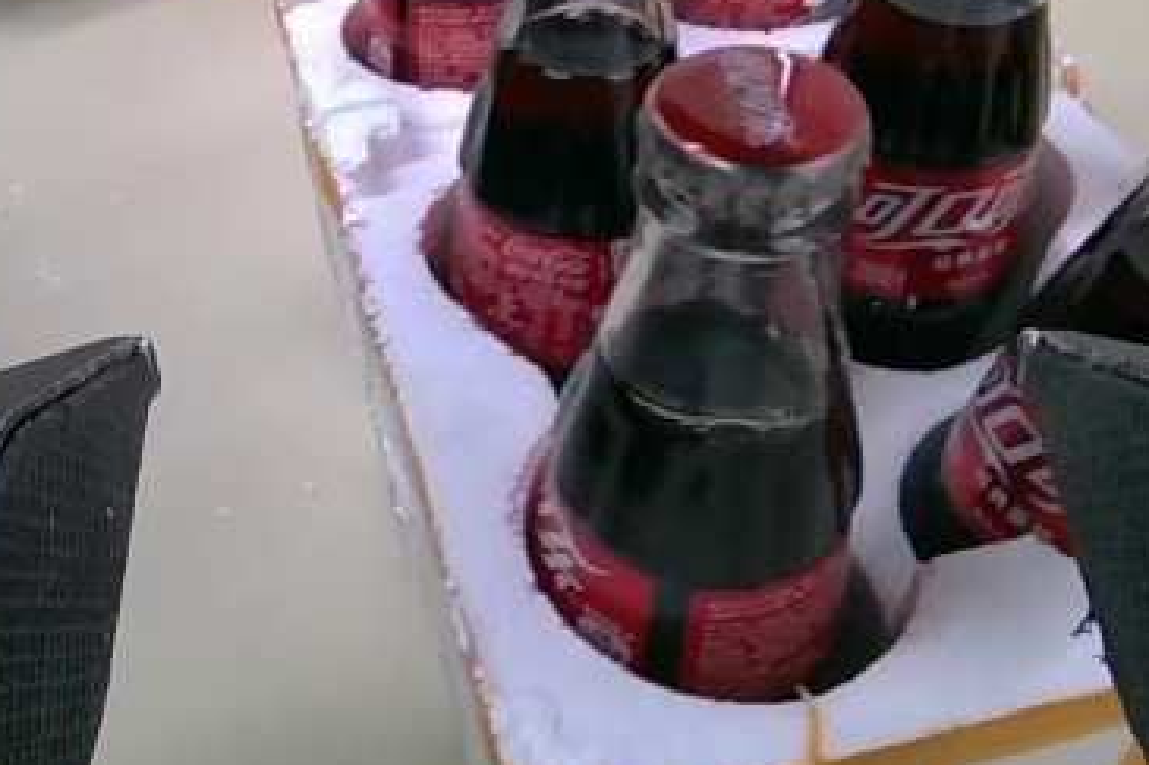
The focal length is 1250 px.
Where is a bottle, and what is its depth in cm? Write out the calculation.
Position in the image: (939, 39)
Edges: (826, 49), (1048, 69)
Span in the image = √((1048 − 826)² + (69 − 49)²) = 223 px
Actual span ≈ 4.1 cm
Distance = focal length × actual span ÷ span in the image = 1250 × 4.1 ÷ 223 = 23.0 cm
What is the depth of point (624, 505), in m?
0.178
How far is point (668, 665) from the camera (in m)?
0.189
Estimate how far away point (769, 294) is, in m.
0.159
